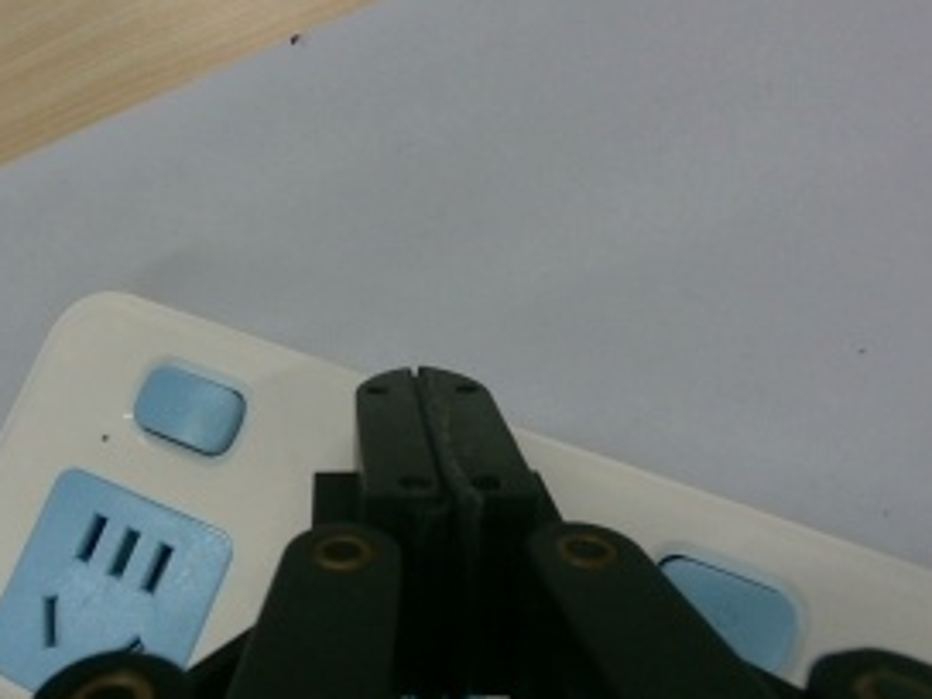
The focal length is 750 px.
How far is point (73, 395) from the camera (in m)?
0.127
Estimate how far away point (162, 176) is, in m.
0.172
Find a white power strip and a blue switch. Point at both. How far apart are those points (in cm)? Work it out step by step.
White power strip: pixel (42, 484), depth ≈ 12.3 cm
Blue switch: pixel (193, 409), depth ≈ 12.0 cm
Offset in the image plane ≈ 2.9 cm
Depth offset = 12.3 − 12.0 = 0.3 cm
Distance = √(offset in the image plane² + depth offset²) = √(2.9² + 0.3²) = 2.9 cm
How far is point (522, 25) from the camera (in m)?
0.166
